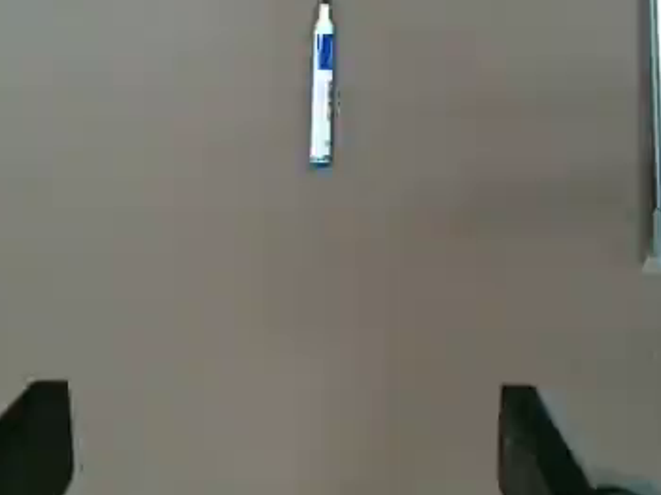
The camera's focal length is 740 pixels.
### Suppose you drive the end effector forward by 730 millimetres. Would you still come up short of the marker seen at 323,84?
No

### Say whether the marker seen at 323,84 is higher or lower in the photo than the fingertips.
Higher

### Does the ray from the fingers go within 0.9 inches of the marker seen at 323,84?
No

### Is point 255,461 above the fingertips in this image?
No

